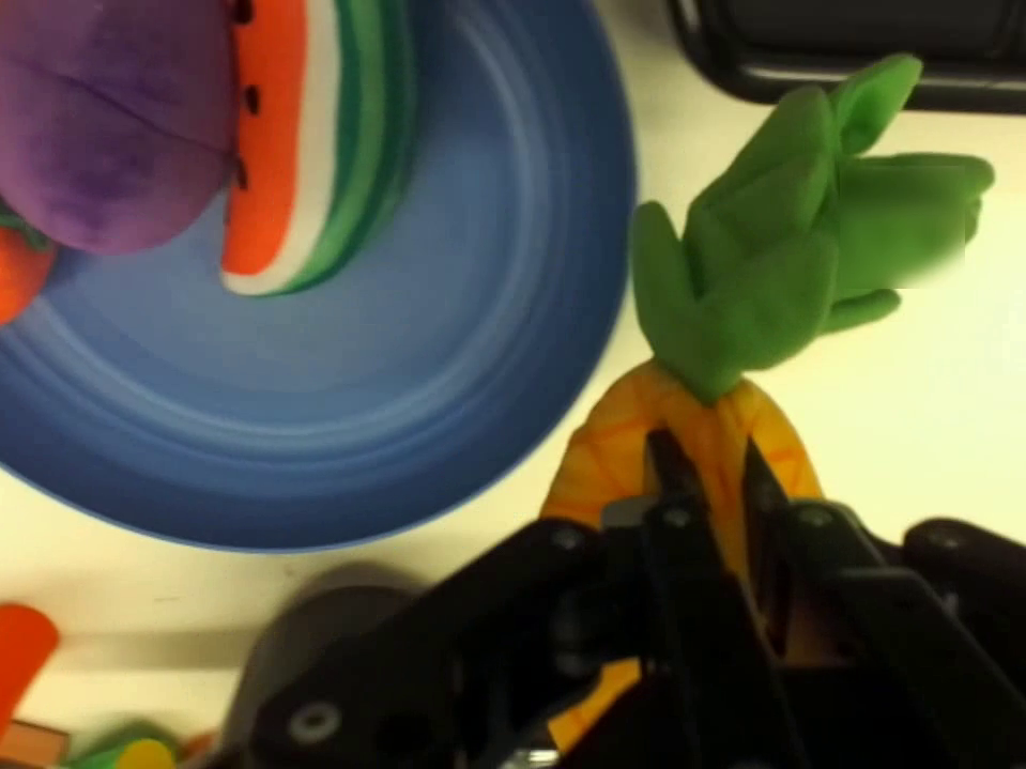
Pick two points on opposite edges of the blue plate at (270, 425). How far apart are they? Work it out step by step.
Real size: about 23.7 cm
Edges: (32, 483), (630, 140)
Apparent size = sqrt((630 - 32)^2 + (483 - 140)^2) = 689 px
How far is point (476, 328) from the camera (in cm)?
29.6
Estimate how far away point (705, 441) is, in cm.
15.9
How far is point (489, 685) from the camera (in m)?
0.102
